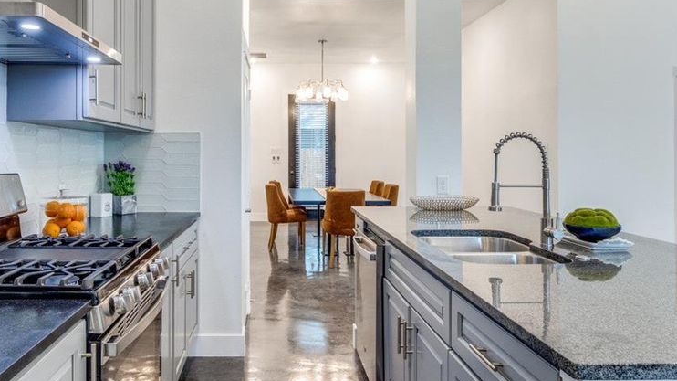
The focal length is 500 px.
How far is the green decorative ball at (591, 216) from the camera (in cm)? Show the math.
Opposite edges: (563, 220), (619, 222)
Real span ≈ 19.9 cm
Apparent span = √((619 - 563)² + (222 - 220)²) = 56 px
Depth = focal length · real span / apparent span = 500 · 19.9 / 56 = 177.7 cm
